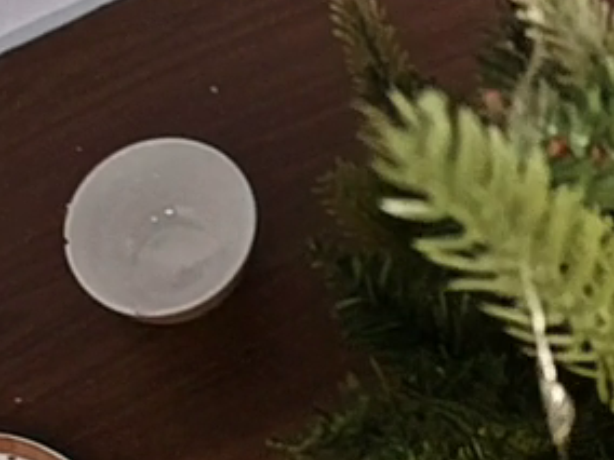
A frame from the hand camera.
Q1. Distance of the point at 217,368 from camera < 7.4 inches?
(a) Yes (b) No
A1. b

Q2. The point at 476,18 and the point at 267,318: which of them is farther from the lens?
(a) the point at 476,18 (b) the point at 267,318
A2. a

Q3. Could you estimate how far the point at 305,117 is from the camera?
(a) 9.6 inches (b) 20.9 inches
A3. b

Q4. Please identify which of the point at 398,305 and the point at 251,359 is nearest the camera.
(a) the point at 251,359 (b) the point at 398,305
A4. b

Q5. Estimate the true distance between the point at 398,305 and the point at 476,18.
(a) 4.1 inches (b) 8.3 inches (c) 16.7 inches
A5. c

Q6. What's the 3D distance the point at 217,368 to the point at 305,117?
(a) 4.0 inches (b) 7.7 inches
A6. b

